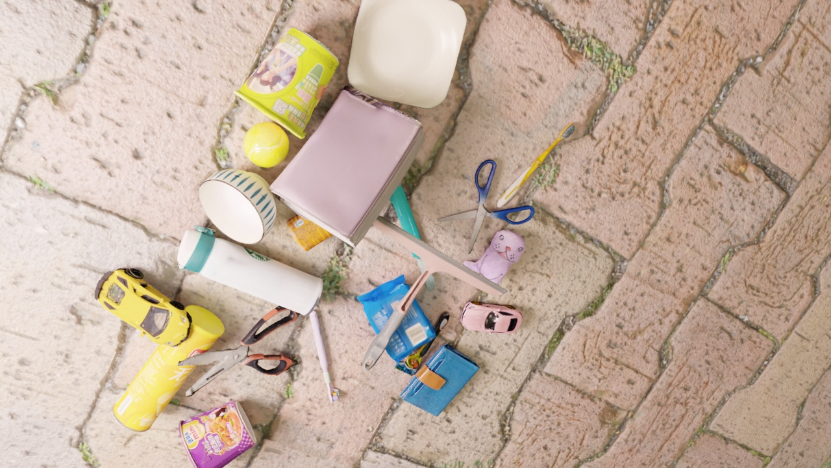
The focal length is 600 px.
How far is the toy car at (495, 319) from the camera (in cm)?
111.4
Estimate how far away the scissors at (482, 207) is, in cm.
102.7
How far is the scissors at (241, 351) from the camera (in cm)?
97.5
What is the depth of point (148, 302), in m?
0.88
